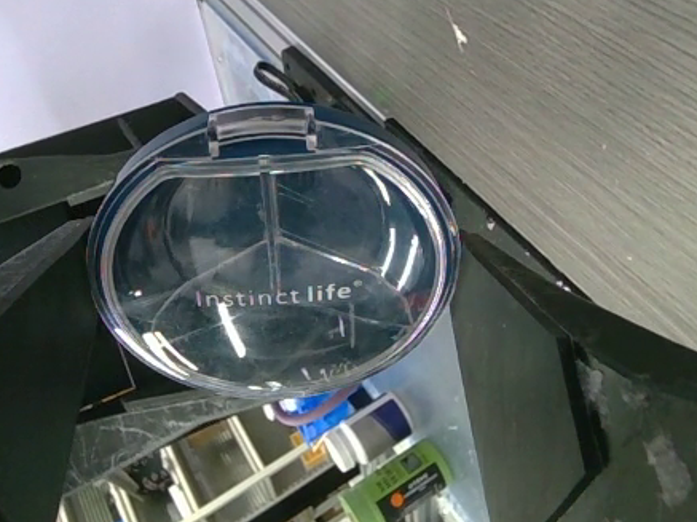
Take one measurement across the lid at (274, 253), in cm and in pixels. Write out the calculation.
Physical size ≈ 6.0 cm
Endpoints: (274, 104), (274, 396)
Size in pixels = 396 - 104 = 292 px
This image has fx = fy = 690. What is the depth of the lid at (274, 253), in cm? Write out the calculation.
Distance = focal length * physical size / size in pixels = 690 * 6.0 / 292 = 14.2 cm
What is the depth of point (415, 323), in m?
0.14
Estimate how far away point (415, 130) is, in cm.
43.0
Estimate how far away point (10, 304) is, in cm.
9.8
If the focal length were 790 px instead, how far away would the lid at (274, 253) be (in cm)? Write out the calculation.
Distance = focal length * physical size / size in pixels = 790 * 6.0 / 292 = 16.2 cm
